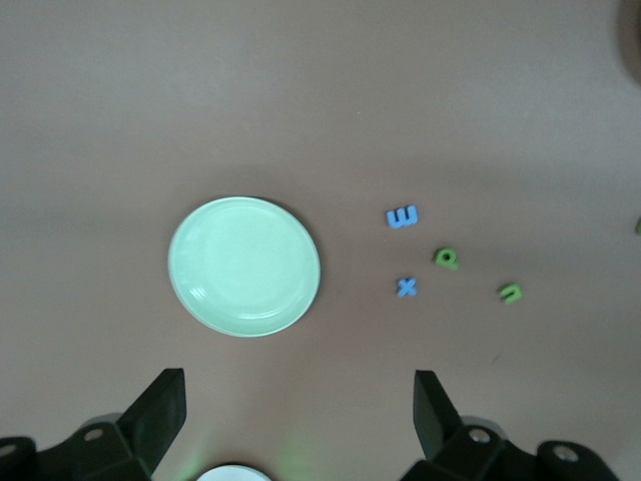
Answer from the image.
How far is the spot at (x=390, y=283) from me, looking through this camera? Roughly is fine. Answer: It's about 54 centimetres away.
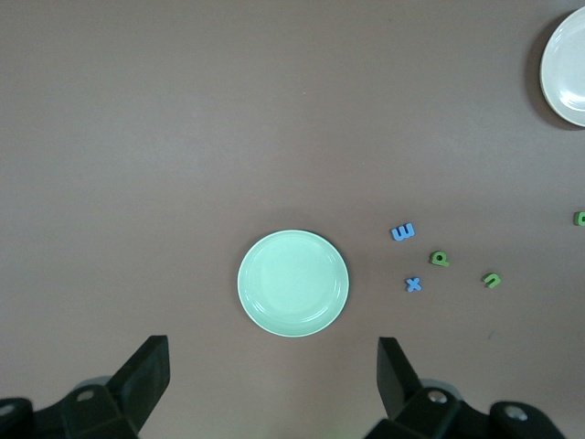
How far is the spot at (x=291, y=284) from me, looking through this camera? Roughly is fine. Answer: It's about 66 centimetres away.
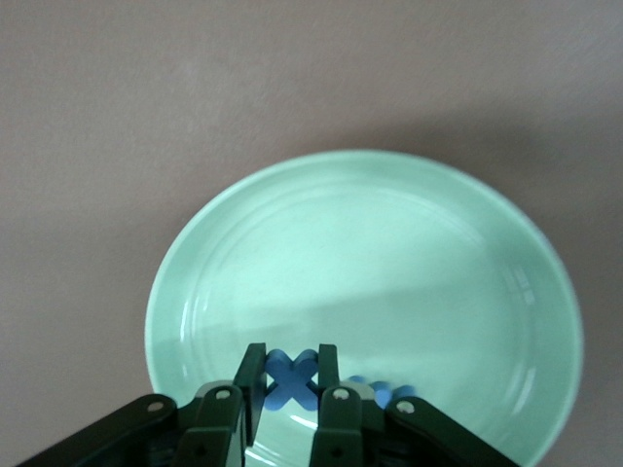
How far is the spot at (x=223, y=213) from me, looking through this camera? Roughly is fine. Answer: It's about 17 centimetres away.
